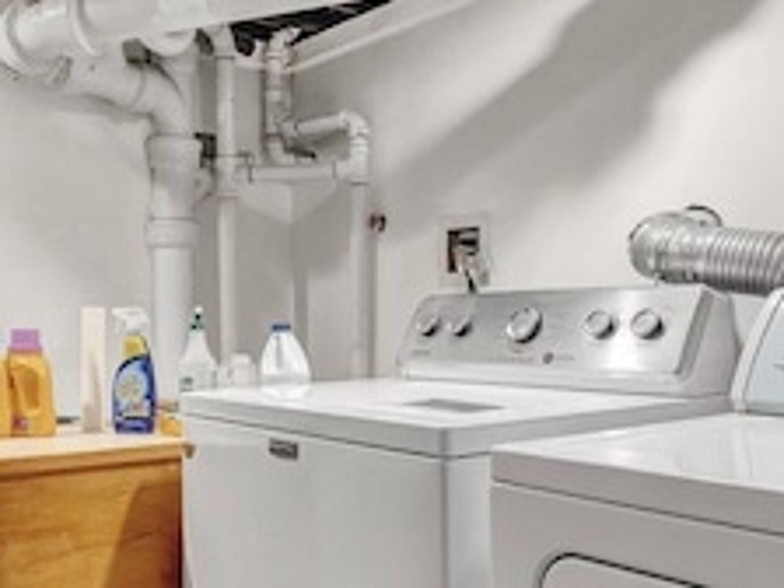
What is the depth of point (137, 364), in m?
1.888
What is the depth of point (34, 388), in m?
1.846
